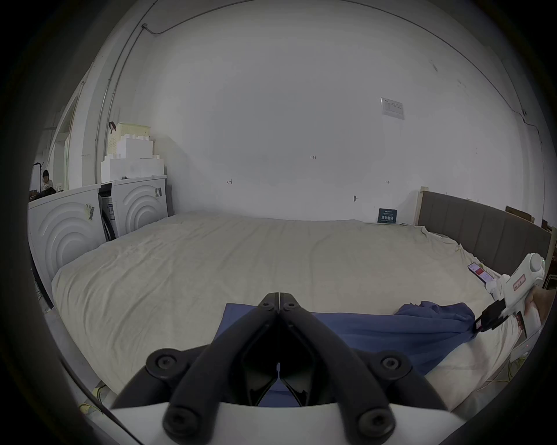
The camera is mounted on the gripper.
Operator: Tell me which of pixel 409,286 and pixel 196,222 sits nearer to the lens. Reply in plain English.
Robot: Pixel 409,286, it seems.
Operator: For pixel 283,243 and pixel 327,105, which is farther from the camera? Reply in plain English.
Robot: That's pixel 327,105.
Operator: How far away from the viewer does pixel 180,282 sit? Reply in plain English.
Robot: 0.415 meters from the camera.
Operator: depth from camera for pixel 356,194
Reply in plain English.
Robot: 1.145 meters from the camera.
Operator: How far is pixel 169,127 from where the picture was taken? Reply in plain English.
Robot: Depth: 1.175 meters.
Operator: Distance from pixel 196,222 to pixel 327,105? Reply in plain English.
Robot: The distance is about 1.268 meters.
